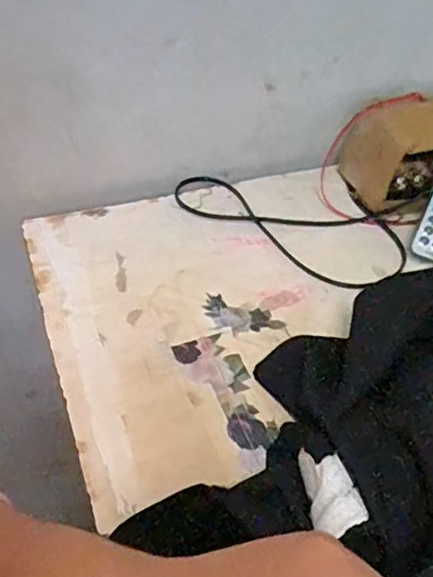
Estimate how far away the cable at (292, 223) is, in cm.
53.2
